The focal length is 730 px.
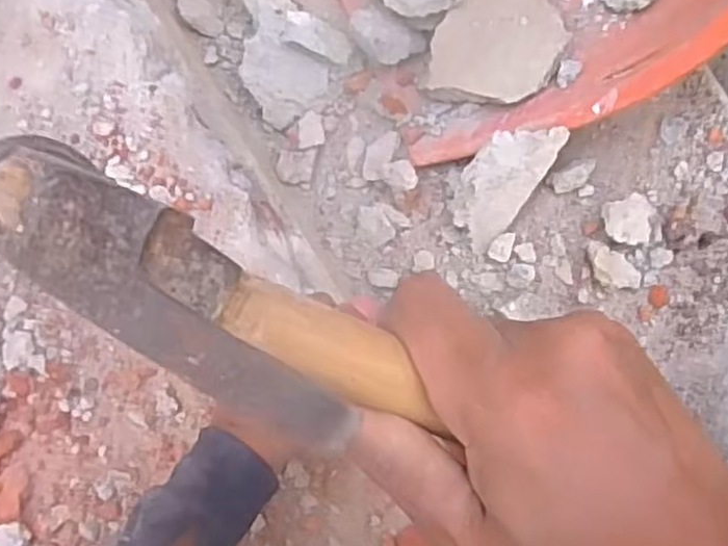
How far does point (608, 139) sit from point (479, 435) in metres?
0.51

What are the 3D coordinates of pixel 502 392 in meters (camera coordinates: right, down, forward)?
(0.034, 0.029, 0.176)

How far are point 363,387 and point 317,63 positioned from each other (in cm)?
52.4

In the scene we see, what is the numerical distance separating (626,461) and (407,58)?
52.9 centimetres

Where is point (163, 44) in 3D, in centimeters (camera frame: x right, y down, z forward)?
(-14.7, -16.9, 59.2)

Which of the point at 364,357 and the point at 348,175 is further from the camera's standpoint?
the point at 348,175

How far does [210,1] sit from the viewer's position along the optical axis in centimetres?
70.7

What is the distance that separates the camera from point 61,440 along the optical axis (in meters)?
0.52

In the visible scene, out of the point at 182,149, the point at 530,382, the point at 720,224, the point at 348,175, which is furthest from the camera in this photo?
the point at 348,175

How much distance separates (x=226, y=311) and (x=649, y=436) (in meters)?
0.11

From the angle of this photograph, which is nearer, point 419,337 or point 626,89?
point 419,337

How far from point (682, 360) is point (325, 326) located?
0.50m

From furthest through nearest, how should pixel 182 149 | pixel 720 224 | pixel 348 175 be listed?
pixel 348 175 → pixel 720 224 → pixel 182 149

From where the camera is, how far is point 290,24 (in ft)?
2.14

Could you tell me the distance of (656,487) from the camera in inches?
7.35

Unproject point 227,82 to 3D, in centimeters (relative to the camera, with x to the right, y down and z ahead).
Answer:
(-11.8, -16.7, 69.1)

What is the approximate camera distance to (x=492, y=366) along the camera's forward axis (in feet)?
0.59

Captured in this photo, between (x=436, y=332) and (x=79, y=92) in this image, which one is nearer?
(x=436, y=332)

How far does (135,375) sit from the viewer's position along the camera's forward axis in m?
0.52

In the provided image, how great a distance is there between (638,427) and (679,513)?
28 mm

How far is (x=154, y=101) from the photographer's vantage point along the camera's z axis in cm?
54.3

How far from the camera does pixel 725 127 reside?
0.61 meters

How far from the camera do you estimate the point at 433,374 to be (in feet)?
0.61
